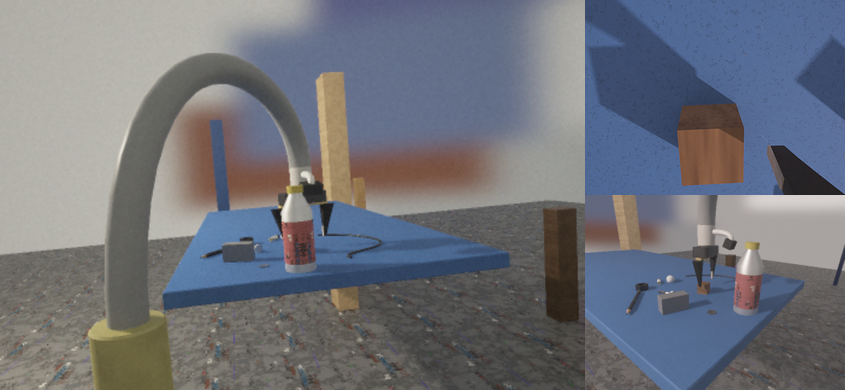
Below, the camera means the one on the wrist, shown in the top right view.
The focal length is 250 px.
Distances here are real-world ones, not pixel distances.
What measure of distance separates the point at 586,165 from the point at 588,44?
0.240ft

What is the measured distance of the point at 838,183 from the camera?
0.538 ft

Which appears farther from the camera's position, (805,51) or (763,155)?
(763,155)

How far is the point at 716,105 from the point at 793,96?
0.145 ft

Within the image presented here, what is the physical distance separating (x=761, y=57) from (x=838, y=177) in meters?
0.10

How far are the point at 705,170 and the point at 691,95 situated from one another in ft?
0.14

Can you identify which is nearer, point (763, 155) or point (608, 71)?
point (608, 71)

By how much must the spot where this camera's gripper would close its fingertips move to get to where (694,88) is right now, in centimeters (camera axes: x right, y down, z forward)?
(1.2, -3.1, 1.8)

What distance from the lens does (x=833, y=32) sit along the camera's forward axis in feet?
0.43

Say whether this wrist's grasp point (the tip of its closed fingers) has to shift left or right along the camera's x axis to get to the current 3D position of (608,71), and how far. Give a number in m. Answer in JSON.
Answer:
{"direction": "left", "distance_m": 0.034}

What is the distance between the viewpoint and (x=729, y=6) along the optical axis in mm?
125

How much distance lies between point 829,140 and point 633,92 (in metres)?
0.12

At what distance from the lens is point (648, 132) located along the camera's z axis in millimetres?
146

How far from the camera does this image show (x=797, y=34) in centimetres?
13.1

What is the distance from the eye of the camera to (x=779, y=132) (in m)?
0.15

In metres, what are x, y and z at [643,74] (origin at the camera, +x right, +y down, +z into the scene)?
(-0.038, -0.012, 0.134)

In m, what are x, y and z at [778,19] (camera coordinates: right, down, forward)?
(0.032, -0.039, 0.128)

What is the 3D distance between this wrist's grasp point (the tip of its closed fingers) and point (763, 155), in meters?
0.06

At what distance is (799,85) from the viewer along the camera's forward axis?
14.0cm

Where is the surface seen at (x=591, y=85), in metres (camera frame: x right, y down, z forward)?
(-0.066, -0.006, 0.135)

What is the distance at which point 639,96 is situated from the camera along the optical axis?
13.8 centimetres

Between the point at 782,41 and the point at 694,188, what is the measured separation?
10.4 centimetres

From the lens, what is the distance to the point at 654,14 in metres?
0.12
